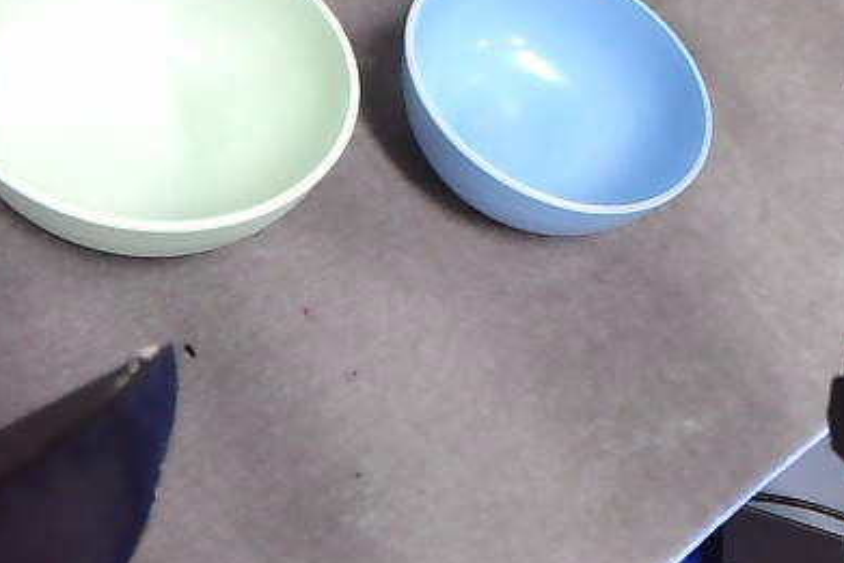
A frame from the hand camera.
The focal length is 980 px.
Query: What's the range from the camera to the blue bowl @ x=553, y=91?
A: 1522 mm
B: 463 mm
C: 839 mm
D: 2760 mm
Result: B
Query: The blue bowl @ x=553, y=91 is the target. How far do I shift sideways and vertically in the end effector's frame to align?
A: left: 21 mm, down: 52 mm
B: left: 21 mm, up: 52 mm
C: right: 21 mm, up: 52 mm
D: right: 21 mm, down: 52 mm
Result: D
